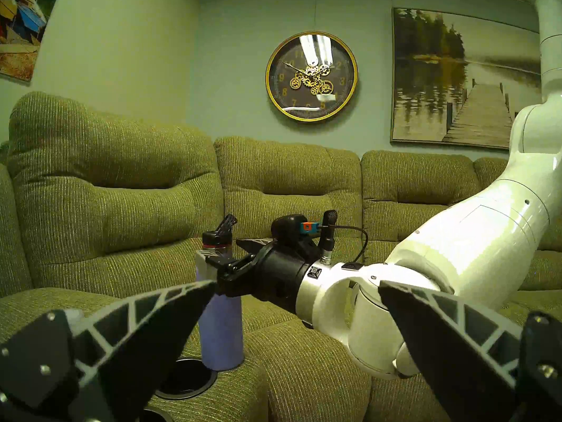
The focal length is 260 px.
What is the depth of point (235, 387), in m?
0.37
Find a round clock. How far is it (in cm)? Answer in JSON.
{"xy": [312, 71], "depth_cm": 160.6}
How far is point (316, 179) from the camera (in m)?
1.21
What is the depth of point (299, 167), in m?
1.19
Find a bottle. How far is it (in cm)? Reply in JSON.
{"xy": [221, 322], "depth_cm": 40.0}
